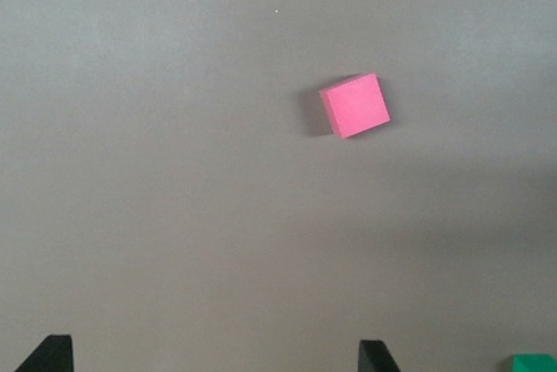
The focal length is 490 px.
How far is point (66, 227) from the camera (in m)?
0.662
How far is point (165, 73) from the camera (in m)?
0.618
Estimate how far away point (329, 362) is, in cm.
69.1
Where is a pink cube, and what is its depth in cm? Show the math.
Location: (352, 102)
Endpoints: (328, 114), (381, 95)
Size in the image = sqrt((381 - 328)^2 + (114 - 95)^2) = 56 px
Physical size: about 6.4 cm
Depth = focal length * physical size / size in the image = 490 * 6.4 / 56 = 56.0 cm
